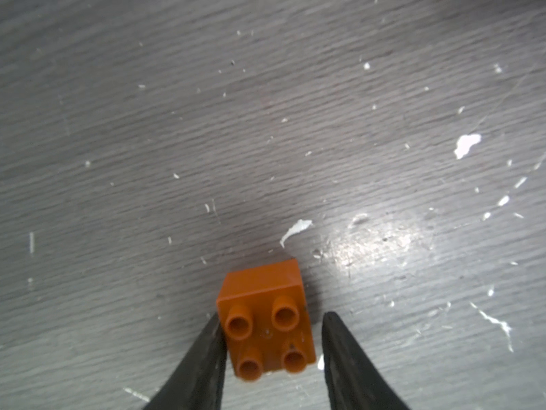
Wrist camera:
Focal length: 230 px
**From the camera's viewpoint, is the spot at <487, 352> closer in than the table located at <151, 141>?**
No

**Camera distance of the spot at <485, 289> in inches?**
4

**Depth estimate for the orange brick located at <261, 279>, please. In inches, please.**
3

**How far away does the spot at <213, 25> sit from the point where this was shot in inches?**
3

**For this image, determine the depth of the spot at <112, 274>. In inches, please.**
4

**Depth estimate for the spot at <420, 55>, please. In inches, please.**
3

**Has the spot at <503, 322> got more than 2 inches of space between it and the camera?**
Yes

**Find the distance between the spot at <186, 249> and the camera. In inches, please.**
4

